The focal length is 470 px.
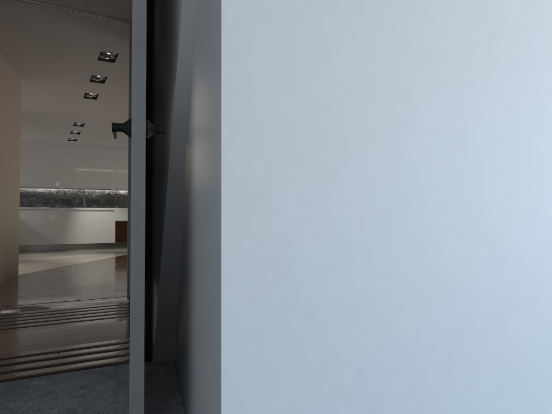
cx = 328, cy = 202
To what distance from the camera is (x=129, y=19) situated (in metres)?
4.30

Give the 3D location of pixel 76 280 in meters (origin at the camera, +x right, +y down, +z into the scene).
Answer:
(-2.91, 0.90, 5.47)

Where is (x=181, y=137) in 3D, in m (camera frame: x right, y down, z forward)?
(-0.52, -0.23, 1.68)

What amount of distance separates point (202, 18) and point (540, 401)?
1315mm

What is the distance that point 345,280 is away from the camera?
3.33 ft

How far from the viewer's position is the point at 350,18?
41.0 inches

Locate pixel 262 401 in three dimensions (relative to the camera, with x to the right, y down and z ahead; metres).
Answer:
(-0.13, 0.39, 0.94)

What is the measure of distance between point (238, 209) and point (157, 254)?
4.24ft

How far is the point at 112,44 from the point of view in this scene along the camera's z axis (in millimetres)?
4901

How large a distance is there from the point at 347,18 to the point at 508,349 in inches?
34.6

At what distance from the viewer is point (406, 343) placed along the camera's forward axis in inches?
42.0

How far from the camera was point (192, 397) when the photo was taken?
143cm

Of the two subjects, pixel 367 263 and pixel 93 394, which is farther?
pixel 93 394

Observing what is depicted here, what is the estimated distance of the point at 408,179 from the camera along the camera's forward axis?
1084mm

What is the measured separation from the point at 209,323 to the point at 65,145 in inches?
472

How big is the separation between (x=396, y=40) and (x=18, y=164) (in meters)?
6.32

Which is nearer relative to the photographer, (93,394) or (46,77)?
(93,394)

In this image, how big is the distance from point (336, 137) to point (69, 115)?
8.49 metres

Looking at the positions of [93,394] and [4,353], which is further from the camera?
[4,353]

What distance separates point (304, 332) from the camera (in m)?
0.97

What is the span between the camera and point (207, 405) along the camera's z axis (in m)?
1.09

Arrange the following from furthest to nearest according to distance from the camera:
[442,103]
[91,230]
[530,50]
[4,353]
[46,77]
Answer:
[91,230] → [46,77] → [4,353] → [530,50] → [442,103]

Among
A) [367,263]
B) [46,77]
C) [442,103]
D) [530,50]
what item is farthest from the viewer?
[46,77]
